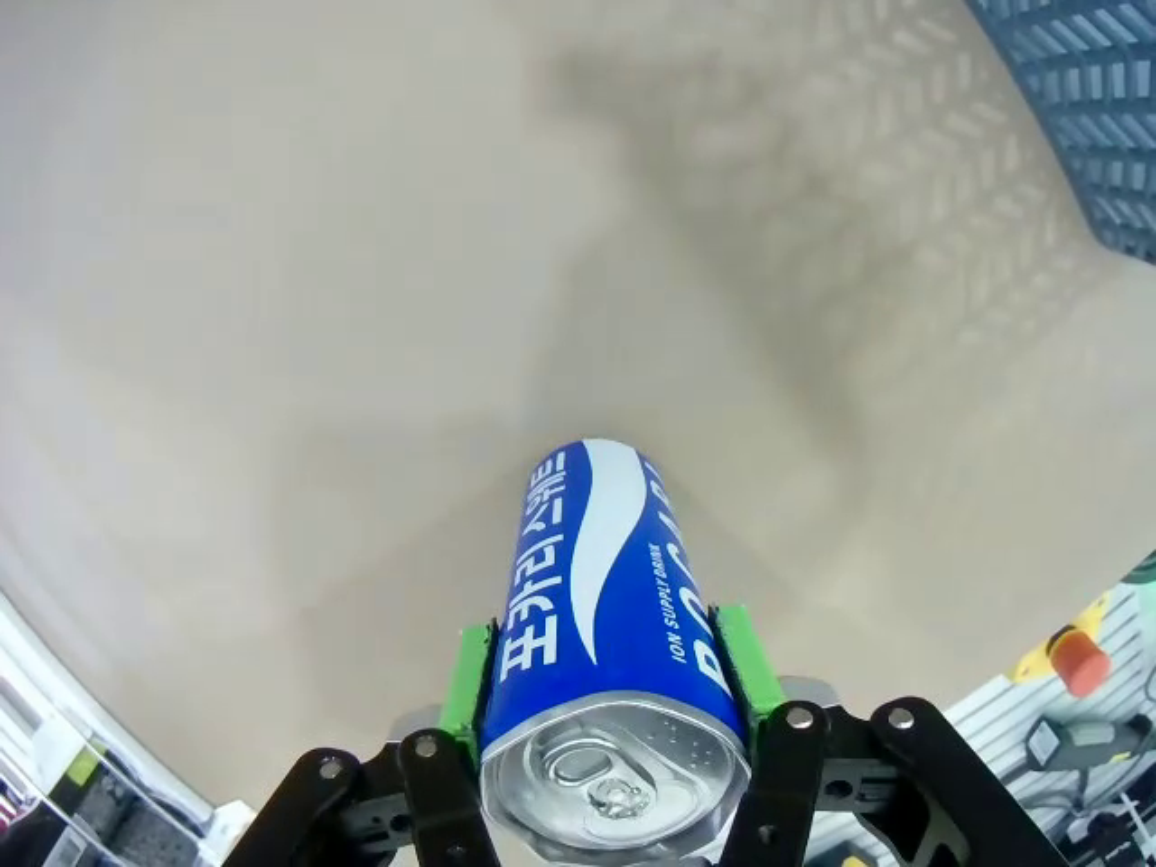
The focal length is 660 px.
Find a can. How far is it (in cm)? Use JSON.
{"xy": [611, 723], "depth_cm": 10.2}
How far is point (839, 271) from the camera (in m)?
0.205
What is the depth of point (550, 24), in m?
0.179
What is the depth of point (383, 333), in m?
0.218
